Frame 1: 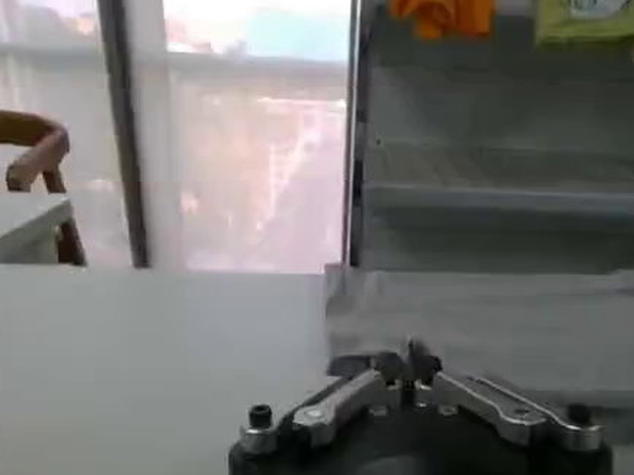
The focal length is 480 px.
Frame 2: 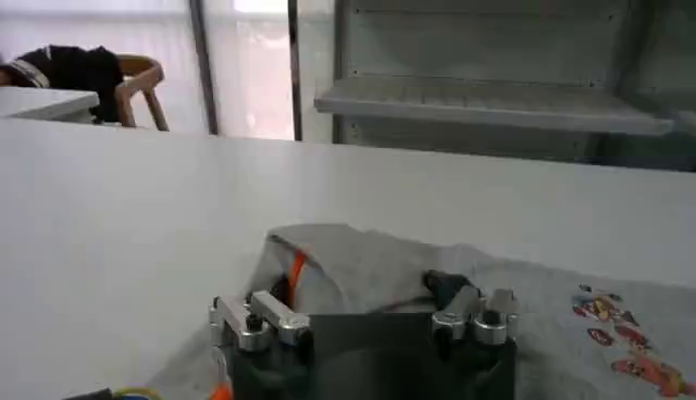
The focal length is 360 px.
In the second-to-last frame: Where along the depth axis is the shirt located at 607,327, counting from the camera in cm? Roughly 34.0 centimetres from the viewpoint.
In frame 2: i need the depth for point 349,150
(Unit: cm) The camera is 46.0 centimetres from point 349,150.
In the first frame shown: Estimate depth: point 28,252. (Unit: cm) Estimated at 54.4 centimetres.
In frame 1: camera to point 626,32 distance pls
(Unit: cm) Maybe 80.8 centimetres.
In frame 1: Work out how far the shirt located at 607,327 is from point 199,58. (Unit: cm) Roughly 141.6 centimetres in a straight line.
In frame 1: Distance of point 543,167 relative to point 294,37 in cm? It comes to 80.2 centimetres.
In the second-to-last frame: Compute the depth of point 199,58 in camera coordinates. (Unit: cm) Close to 149.0 centimetres.
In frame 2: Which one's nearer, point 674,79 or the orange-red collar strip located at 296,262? The orange-red collar strip located at 296,262 is nearer.
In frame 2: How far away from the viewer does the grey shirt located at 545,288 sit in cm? Close to 22.5 centimetres.
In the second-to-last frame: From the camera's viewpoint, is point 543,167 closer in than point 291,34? Yes
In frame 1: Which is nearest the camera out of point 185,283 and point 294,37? That would be point 185,283.
